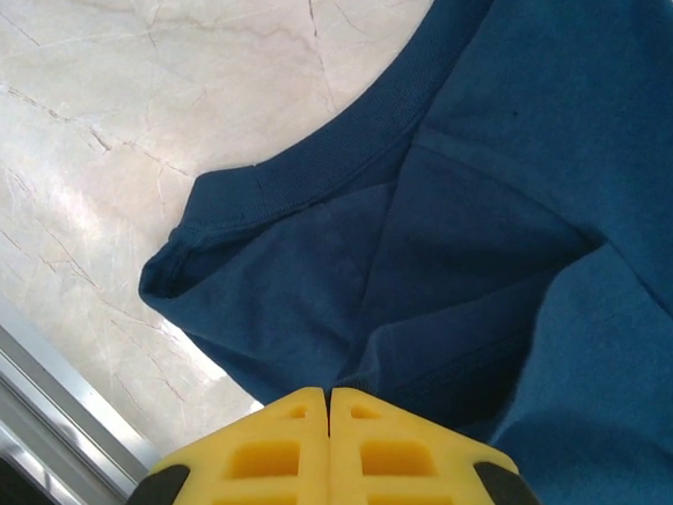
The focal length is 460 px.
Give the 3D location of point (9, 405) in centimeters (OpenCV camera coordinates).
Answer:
(-14.5, 6.8, 19.7)

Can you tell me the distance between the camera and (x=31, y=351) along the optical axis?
0.645ft

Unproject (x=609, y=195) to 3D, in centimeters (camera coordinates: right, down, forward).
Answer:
(10.9, -2.3, 18.2)

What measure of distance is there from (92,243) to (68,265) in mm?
14

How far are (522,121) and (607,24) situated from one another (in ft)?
0.166

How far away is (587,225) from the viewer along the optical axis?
181 mm

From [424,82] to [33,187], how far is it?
6.80 inches

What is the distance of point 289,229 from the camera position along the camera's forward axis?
0.599 ft

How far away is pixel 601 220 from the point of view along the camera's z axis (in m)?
0.181

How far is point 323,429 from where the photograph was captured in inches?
2.91

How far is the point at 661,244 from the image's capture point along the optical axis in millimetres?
182

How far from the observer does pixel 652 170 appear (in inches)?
7.13

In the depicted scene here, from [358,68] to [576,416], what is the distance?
160mm

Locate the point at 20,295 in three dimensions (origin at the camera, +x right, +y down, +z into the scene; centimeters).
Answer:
(-13.9, 1.9, 19.5)

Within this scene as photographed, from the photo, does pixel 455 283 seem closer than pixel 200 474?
No

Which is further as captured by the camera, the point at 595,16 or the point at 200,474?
the point at 595,16

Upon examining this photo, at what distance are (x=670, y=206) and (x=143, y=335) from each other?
223 mm

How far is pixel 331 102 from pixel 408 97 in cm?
3.2

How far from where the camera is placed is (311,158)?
0.187 meters

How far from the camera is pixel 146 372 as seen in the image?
0.197 m
